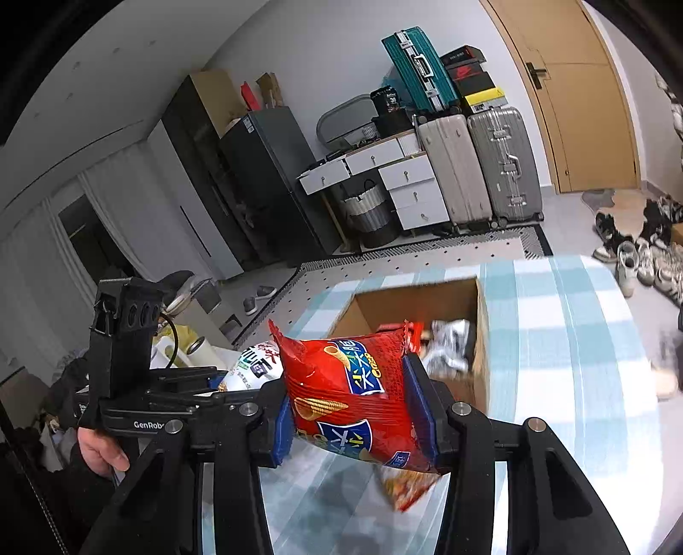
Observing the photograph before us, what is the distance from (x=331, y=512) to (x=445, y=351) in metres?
0.259

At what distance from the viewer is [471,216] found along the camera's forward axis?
1923 mm

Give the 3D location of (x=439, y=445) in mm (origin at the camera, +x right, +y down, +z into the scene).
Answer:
(25, 43, 65)

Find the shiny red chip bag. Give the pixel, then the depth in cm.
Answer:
(350, 393), 10.0 cm

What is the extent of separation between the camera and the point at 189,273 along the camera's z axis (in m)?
2.083

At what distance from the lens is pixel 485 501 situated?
0.041 metres

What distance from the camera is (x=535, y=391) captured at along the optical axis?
270mm

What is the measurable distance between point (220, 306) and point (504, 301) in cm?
211.1

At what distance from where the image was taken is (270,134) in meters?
2.049

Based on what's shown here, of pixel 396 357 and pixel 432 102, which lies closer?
pixel 396 357

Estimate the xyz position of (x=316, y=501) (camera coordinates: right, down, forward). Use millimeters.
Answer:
(-50, 276, 271)

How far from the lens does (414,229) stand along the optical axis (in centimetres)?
236.3

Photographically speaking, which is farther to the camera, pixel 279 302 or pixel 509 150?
pixel 279 302

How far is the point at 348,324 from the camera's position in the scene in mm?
428

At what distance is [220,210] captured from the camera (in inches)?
111.99

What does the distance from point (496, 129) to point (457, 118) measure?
29.5cm

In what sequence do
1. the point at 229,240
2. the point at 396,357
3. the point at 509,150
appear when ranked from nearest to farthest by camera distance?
the point at 396,357 → the point at 509,150 → the point at 229,240

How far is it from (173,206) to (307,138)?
7.146ft
